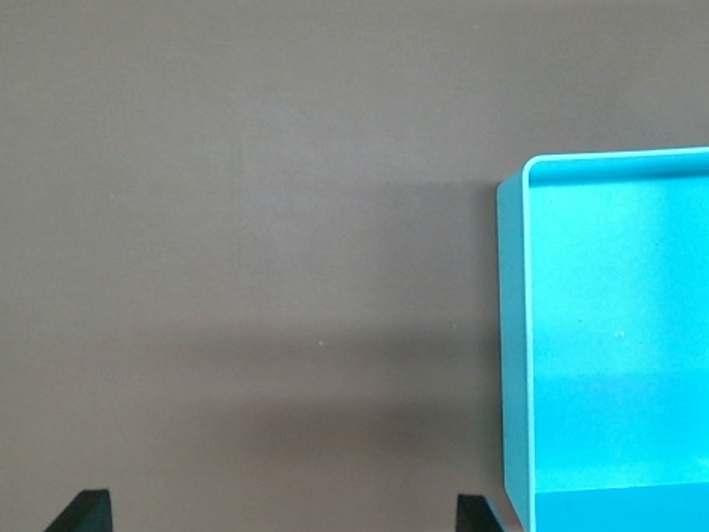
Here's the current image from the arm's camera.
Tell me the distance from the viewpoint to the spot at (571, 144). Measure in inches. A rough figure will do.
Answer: Roughly 22 in from the viewpoint.
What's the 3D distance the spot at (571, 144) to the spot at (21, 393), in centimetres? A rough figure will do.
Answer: 56 cm
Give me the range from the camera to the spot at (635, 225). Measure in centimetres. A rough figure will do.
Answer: Close to 55 cm.
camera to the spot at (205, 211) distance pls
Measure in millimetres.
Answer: That's 535 mm.
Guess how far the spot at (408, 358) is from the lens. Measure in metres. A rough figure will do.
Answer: I'd estimate 0.55 m.
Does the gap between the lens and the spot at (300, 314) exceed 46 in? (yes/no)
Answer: No.
